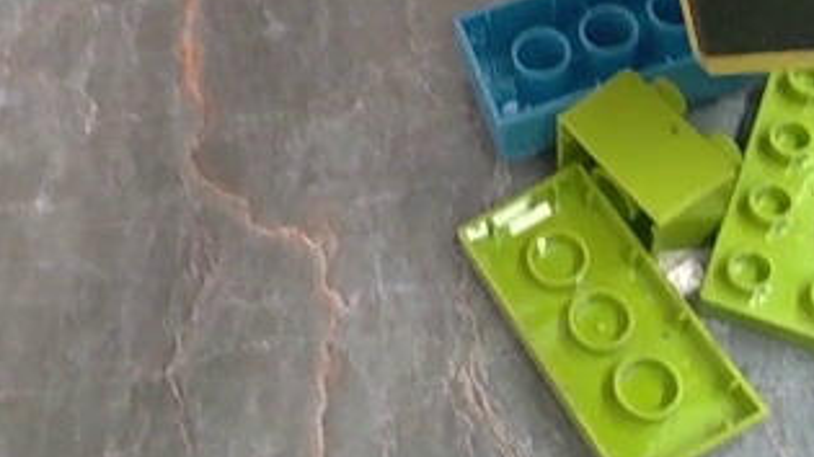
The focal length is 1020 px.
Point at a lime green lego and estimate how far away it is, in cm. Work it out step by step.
Position in the image: (634, 365)
Endpoints: (525, 194), (697, 455)
Apparent size = √((697 − 525)² + (455 − 194)²) = 313 px
Real size ≈ 6.3 cm
Distance from the camera = focal length × real size ÷ apparent size = 1020 × 6.3 ÷ 313 = 20.5 cm
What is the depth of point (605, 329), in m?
0.211
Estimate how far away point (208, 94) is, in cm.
27.6
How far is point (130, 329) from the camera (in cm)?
24.8
